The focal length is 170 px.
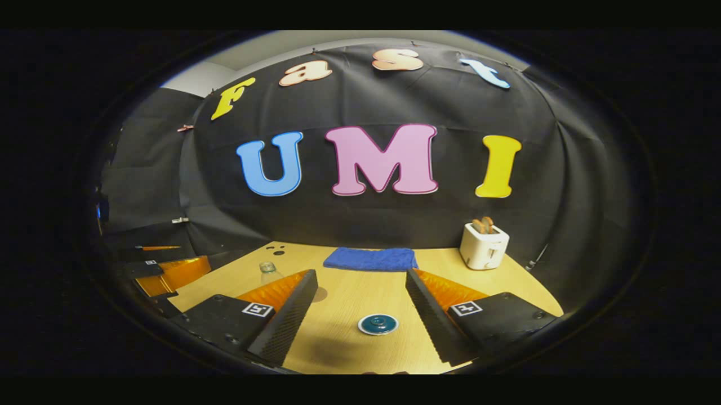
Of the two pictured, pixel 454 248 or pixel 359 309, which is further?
pixel 454 248

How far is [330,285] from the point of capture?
0.53m

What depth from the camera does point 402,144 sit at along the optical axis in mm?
502

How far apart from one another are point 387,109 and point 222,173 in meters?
0.75

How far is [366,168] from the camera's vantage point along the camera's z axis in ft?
1.82

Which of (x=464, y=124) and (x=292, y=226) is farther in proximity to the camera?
(x=292, y=226)

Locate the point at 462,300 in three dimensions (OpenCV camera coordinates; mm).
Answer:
(64, 60, 78)

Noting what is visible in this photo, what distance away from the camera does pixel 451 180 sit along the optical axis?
0.53 metres

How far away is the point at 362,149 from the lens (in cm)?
52.6

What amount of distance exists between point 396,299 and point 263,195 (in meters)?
0.69

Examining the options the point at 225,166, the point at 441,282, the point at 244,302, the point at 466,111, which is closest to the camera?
the point at 244,302

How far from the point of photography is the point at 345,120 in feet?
1.60

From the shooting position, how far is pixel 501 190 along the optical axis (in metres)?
0.51

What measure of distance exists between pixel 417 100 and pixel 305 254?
828 mm

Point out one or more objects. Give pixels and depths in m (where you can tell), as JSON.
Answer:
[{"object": "water bottle", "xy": [269, 273]}, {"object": "coaster", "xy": [319, 294]}, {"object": "blue cloth", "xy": [372, 259], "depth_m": 0.678}]

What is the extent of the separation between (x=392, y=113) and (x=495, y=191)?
1.719 feet

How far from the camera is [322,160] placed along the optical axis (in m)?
0.56

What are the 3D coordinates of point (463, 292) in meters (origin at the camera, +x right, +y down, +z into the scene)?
(0.070, 0.059, 0.088)
